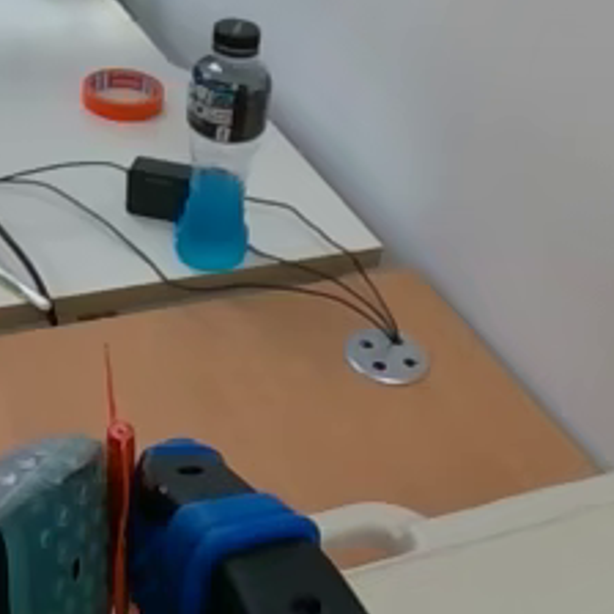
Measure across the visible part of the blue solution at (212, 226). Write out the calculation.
True size ≈ 9.1 cm
Opposite edges: (212, 171), (212, 269)
Size in the image = 269 - 171 = 98 px
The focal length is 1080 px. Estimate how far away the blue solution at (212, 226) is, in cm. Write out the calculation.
Distance from the camera = focal length · true size / size in the image = 1080 · 9.1 / 98 = 100.3 cm
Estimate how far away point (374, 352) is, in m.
0.954
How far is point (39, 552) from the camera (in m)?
0.110
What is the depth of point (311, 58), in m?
1.159
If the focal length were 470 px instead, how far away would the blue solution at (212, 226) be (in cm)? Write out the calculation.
Distance from the camera = focal length · true size / size in the image = 470 · 9.1 / 98 = 43.6 cm
